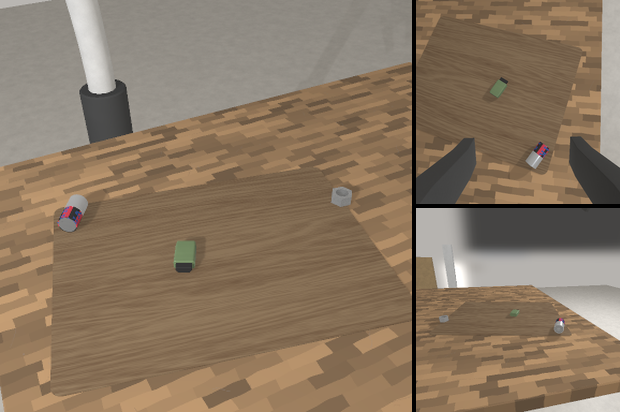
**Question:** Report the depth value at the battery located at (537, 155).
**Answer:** Close to 39.7 centimeters.

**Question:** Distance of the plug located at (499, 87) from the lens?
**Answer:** Its depth is about 45.9 centimeters.

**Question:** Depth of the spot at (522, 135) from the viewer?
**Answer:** Somewhere near 43.6 centimeters.

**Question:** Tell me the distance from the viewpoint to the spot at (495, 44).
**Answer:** I'd say 50.4 centimeters.

